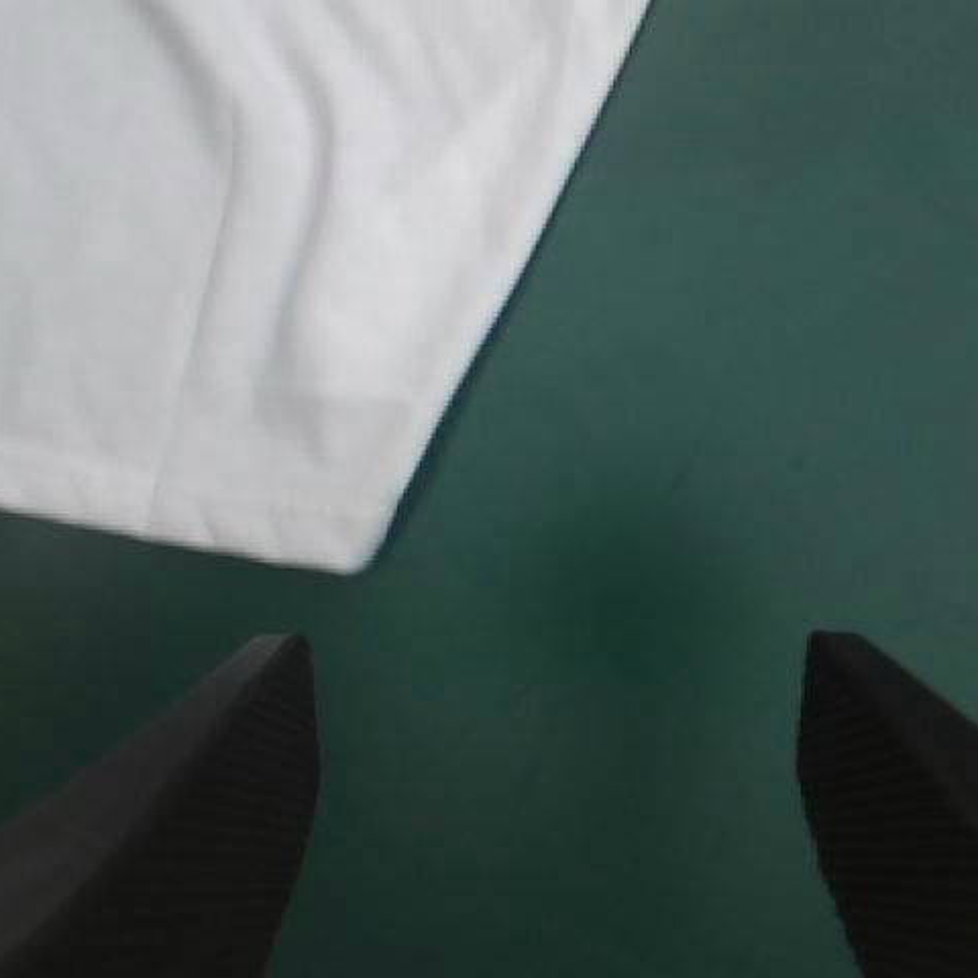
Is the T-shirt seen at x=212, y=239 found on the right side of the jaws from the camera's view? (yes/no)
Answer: No.
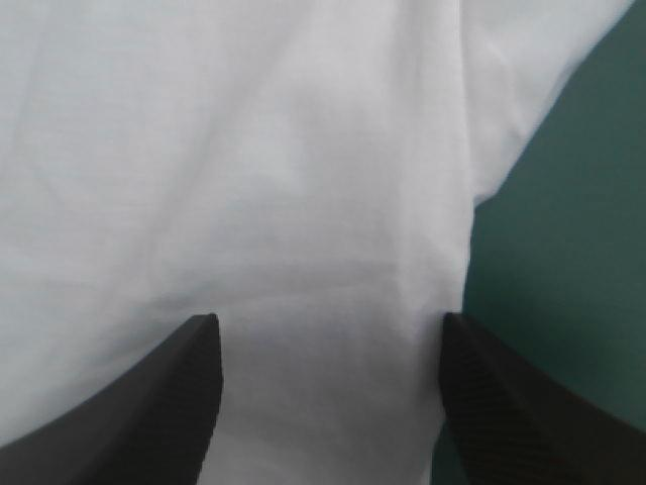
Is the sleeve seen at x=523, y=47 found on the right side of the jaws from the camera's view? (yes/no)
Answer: Yes.
